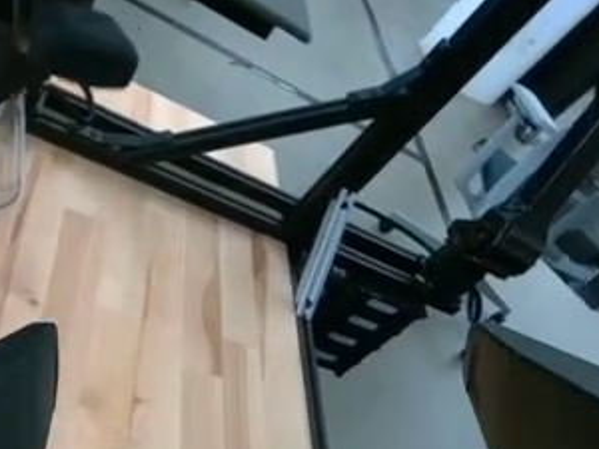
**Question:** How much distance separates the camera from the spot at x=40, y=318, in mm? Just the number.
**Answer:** 512

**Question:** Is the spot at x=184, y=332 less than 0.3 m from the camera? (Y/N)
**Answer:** N

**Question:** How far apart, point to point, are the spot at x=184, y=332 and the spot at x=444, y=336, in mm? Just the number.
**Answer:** 2091

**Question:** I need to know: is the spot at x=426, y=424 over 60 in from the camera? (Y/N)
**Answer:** Y

